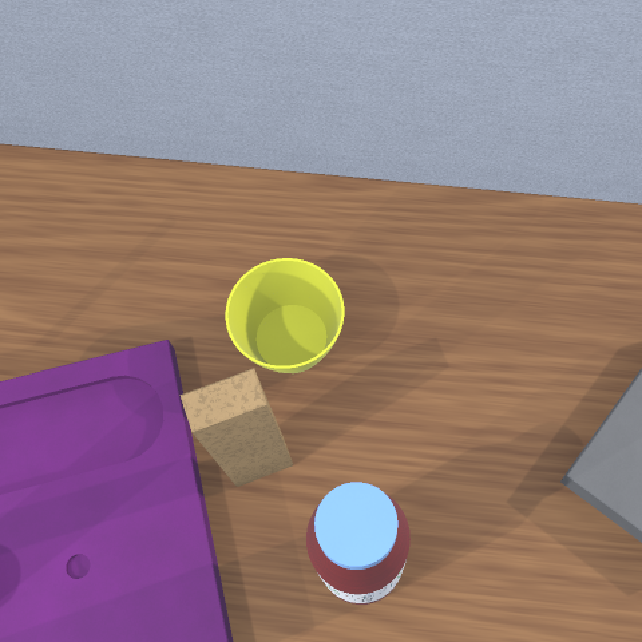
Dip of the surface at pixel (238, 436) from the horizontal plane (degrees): 90
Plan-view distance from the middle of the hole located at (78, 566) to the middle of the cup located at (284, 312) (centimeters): 15.6
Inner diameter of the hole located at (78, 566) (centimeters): 1.2
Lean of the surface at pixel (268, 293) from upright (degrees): 15
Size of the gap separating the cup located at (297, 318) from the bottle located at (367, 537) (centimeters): 7.3
